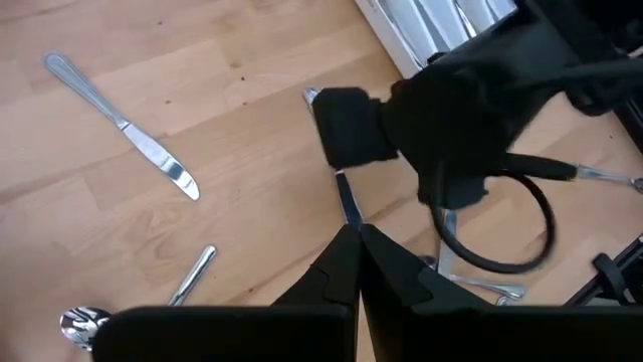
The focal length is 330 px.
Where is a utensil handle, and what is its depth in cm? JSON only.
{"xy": [58, 64], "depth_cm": 34.5}
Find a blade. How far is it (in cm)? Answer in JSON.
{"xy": [148, 146], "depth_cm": 34.9}
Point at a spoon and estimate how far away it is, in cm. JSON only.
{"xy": [83, 320], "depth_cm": 30.1}
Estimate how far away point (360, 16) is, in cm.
45.1
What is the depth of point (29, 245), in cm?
30.7
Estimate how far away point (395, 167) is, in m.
0.414
